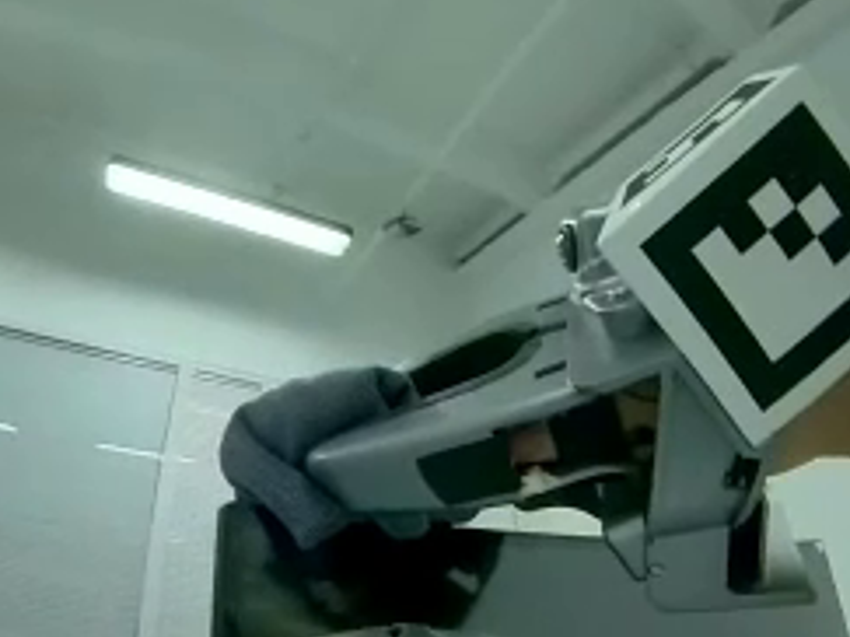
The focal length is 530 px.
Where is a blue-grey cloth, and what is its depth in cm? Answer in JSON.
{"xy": [271, 439], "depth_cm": 18.9}
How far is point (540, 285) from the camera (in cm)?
304.6
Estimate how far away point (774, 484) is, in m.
1.495
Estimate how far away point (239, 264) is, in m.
3.123
